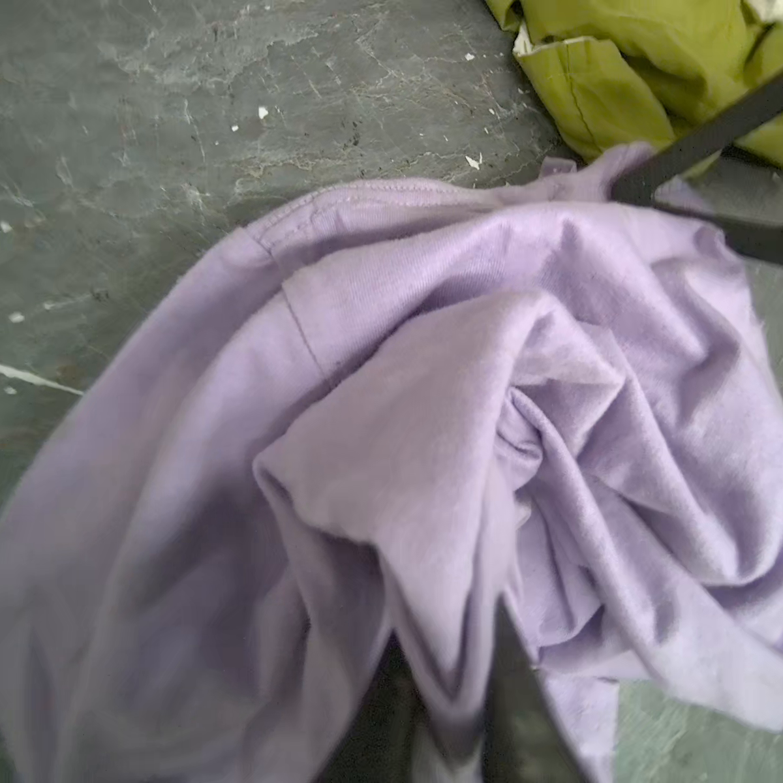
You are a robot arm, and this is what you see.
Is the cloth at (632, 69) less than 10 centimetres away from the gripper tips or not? no
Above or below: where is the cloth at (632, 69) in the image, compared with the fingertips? above
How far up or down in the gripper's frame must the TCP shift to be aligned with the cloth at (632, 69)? up: 12.5 centimetres
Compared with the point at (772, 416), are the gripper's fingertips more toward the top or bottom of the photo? bottom
